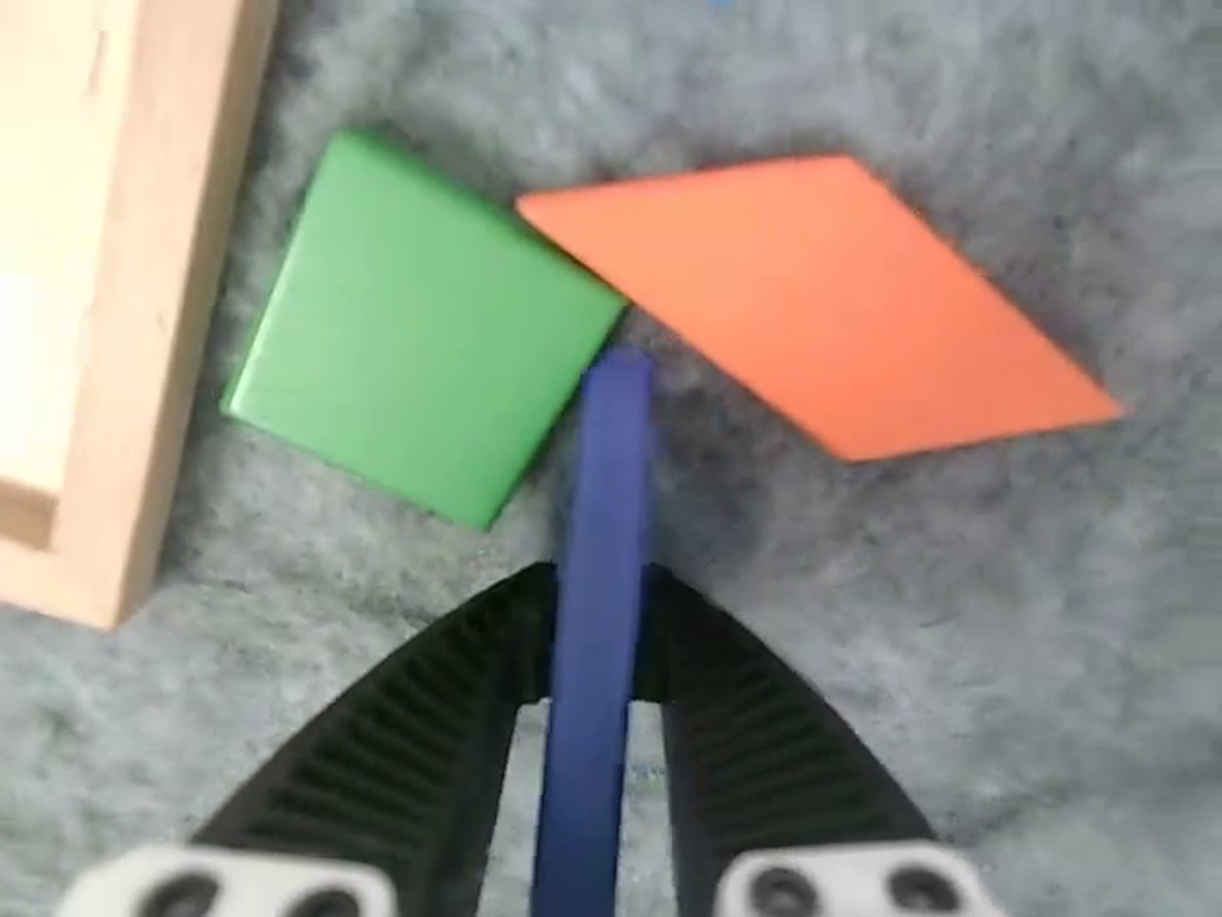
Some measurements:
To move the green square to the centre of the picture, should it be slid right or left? right
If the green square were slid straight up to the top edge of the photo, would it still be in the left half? yes
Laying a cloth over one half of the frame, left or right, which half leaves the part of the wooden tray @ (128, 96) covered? left
